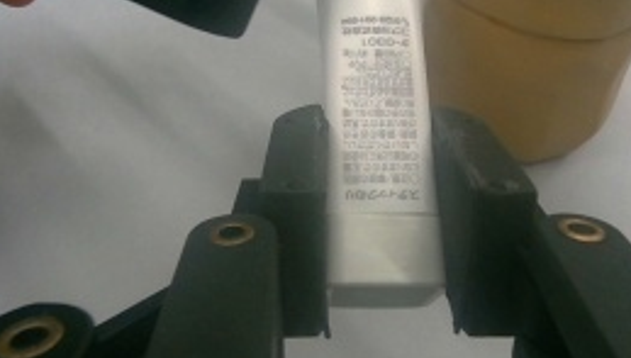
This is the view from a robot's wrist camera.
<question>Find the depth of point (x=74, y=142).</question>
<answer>197 mm</answer>
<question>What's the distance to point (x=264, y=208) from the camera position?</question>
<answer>73 mm</answer>
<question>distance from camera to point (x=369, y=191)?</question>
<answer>83 mm</answer>
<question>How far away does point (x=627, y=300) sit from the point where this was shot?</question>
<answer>57 mm</answer>
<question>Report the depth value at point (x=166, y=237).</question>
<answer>171 mm</answer>
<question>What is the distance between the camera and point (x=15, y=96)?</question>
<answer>212 mm</answer>
